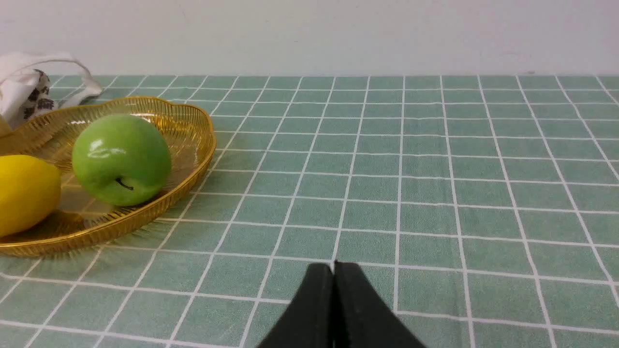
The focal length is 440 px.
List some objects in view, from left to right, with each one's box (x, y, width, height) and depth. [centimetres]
1. gold tray: [0, 97, 216, 160], 38.1 cm
2. yellow lemon: [0, 155, 61, 82], 35.3 cm
3. white cloth: [0, 52, 103, 83], 49.6 cm
4. green apple: [72, 114, 99, 92], 35.6 cm

